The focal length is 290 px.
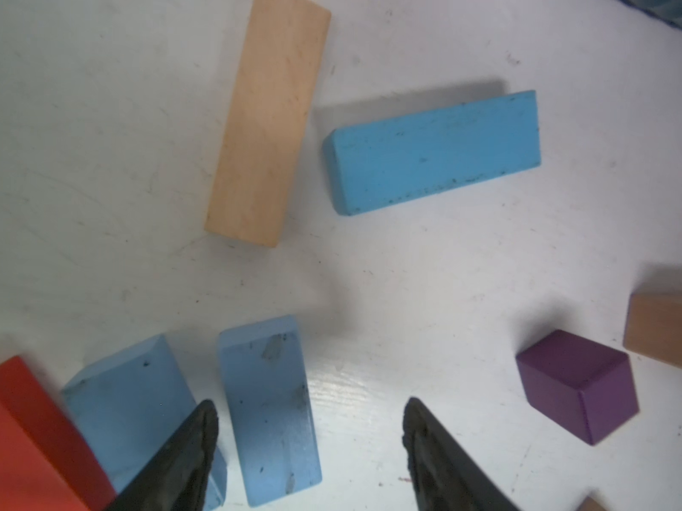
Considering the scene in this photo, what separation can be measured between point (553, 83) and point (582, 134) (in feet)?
0.090

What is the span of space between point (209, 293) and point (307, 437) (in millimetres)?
64

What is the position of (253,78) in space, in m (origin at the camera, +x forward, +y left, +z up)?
(0.087, 0.028, 0.052)

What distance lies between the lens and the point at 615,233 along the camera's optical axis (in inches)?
6.36

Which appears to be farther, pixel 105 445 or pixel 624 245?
pixel 624 245

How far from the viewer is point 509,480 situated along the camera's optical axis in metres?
0.164

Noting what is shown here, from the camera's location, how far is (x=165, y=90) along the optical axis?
0.295 ft

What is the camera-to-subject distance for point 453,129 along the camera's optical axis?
0.111m

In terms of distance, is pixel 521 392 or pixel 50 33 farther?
pixel 521 392

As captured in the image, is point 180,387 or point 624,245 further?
point 624,245

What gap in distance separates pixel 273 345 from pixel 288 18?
101mm

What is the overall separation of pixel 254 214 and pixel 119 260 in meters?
0.050

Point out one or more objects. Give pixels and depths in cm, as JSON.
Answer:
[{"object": "blue brick", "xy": [268, 411], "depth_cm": 10.4}]

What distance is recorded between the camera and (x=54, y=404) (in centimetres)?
9.1

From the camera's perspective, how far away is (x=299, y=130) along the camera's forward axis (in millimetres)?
93

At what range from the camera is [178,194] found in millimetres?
95

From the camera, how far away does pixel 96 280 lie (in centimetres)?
9.0

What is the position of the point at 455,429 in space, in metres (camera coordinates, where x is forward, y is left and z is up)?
(0.148, -0.055, -0.080)
